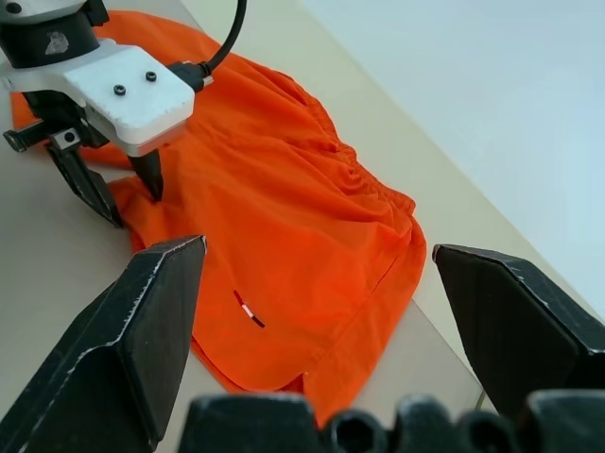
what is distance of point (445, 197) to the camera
Around 0.540 m

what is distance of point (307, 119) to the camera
Around 0.432 m

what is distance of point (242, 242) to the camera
Around 0.314 m

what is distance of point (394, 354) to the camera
Around 0.352 m

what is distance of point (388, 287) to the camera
Around 0.369 m

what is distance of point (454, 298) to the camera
Around 0.093 m

